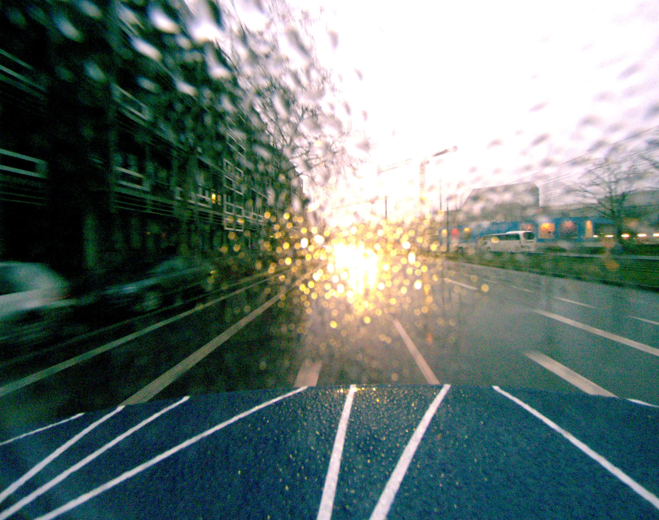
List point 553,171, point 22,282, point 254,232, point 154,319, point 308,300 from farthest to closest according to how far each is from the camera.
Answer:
point 254,232
point 553,171
point 308,300
point 154,319
point 22,282

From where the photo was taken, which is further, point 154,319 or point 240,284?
point 240,284

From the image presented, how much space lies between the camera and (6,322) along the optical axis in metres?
4.50

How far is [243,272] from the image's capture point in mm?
16020

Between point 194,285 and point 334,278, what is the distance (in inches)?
252

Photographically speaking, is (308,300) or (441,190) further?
(441,190)

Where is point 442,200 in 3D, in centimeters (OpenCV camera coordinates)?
(1117, -584, 2620)

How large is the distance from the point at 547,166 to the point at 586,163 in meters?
33.0

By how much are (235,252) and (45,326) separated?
27.2 meters

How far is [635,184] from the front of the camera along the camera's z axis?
29303 mm

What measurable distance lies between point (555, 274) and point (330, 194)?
1528 centimetres

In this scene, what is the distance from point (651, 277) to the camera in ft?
32.3

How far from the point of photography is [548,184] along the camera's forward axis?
12026mm

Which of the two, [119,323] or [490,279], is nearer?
[119,323]

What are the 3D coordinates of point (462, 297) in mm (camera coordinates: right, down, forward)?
(3979, 1105, 8005)

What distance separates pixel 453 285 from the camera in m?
10.3

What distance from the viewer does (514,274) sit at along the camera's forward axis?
495 inches

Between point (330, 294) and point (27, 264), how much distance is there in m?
14.7

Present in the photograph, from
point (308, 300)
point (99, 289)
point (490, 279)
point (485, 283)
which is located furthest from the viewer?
point (490, 279)

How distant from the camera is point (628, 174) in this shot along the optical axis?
1114 inches

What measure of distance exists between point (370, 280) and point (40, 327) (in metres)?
10.0

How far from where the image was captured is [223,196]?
26439 mm

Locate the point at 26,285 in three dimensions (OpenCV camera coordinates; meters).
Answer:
(-4.71, 0.39, 4.84)
